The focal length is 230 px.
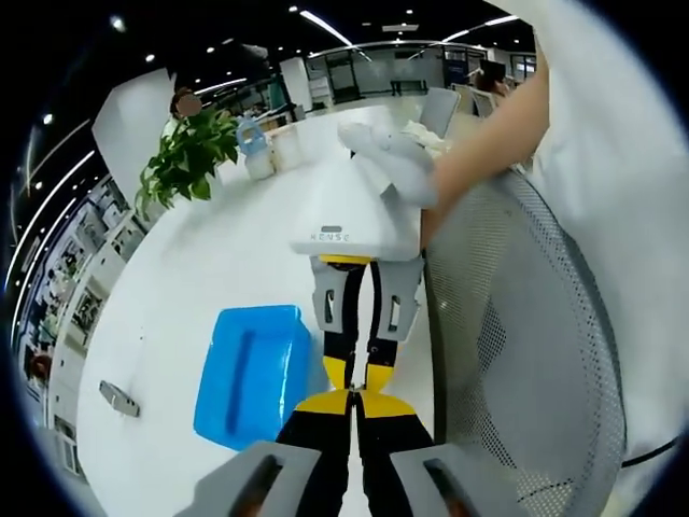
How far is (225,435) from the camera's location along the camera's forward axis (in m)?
0.179

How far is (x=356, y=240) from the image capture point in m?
0.096

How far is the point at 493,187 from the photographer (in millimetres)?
213

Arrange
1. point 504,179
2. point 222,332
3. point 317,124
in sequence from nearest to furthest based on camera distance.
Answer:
point 504,179, point 222,332, point 317,124

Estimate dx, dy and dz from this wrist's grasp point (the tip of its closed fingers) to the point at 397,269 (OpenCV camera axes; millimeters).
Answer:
(24, -65, 39)

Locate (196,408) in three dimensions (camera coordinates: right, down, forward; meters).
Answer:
(-0.179, 0.144, 0.174)

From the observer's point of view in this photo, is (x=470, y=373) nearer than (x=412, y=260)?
No

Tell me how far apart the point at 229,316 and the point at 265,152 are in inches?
21.44

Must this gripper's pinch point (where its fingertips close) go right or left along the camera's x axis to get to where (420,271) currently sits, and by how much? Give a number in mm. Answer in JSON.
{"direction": "right", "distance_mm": 40}

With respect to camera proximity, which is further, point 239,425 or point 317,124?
point 317,124

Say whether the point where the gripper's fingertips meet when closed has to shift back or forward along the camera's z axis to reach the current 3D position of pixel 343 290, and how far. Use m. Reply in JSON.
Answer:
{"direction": "forward", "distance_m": 0.052}

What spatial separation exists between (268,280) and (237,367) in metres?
0.150

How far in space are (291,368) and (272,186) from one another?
0.542 meters

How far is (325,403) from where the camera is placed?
0.286ft

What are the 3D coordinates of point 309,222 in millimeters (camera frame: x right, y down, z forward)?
(-22, -26, 99)

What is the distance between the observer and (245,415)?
21.4 cm

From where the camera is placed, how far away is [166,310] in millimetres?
359

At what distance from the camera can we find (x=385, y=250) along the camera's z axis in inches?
4.15

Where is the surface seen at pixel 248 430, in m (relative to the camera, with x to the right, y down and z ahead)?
(-0.128, 0.178, 0.201)

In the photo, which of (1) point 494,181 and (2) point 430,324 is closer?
(1) point 494,181

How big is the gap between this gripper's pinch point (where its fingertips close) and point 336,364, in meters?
0.063

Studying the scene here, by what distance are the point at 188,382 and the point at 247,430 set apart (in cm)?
14.1

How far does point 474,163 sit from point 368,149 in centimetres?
14.3

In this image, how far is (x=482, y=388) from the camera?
19.6 centimetres

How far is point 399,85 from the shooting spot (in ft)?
13.156

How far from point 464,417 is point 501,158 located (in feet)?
0.897

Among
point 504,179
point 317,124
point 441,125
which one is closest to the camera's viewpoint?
point 504,179
